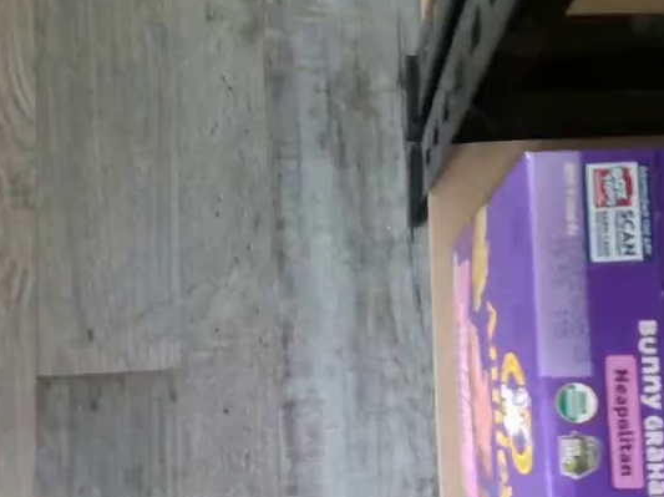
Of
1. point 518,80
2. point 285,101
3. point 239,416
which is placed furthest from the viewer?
point 285,101

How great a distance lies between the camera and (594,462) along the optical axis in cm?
17.7

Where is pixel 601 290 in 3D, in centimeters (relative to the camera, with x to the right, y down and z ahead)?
(6.6, 1.0, 18.2)

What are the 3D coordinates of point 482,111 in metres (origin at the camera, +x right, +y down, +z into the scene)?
(0.069, -0.063, 0.346)

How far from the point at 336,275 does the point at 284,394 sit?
78mm

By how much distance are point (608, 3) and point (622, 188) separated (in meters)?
0.258

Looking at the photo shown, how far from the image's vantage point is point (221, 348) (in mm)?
454

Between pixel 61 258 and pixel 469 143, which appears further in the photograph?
pixel 61 258

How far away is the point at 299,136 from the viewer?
47.3 cm

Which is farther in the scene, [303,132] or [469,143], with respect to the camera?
[303,132]

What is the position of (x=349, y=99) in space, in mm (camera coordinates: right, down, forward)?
(11, -94, 476)

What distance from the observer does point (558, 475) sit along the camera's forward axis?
17.8 centimetres

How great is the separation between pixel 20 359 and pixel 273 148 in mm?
197

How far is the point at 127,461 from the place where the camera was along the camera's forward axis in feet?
1.460

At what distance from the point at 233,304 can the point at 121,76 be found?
15.9 centimetres

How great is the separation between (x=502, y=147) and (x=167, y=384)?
0.238 meters

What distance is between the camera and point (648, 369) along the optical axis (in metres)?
0.178

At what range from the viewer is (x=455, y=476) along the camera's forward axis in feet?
1.218

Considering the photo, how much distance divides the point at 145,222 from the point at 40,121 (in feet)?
0.296

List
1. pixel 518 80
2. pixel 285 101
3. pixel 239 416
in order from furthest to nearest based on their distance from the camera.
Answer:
pixel 285 101, pixel 239 416, pixel 518 80

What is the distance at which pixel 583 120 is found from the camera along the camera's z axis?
1.142ft

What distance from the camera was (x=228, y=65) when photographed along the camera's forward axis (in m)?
0.480

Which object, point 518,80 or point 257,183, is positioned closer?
point 518,80
